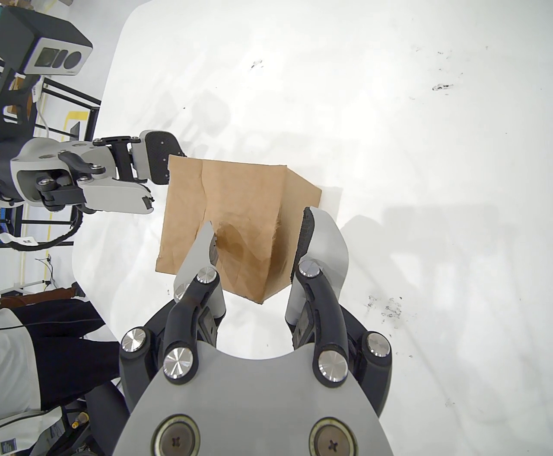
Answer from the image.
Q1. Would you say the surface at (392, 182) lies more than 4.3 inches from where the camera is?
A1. yep

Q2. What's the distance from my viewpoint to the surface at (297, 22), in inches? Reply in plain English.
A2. Roughly 7.7 inches.

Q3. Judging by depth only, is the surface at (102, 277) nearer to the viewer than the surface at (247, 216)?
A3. nope

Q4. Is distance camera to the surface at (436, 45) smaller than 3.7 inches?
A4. nope

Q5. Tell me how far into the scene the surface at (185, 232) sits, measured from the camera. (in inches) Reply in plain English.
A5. That's 4.8 inches.

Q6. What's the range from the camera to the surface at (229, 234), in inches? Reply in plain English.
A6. Looks like 4.4 inches.

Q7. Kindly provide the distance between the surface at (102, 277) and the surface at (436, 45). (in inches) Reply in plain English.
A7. Just about 21.5 inches.

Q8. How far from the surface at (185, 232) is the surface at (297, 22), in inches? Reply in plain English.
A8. Straight line: 9.1 inches.

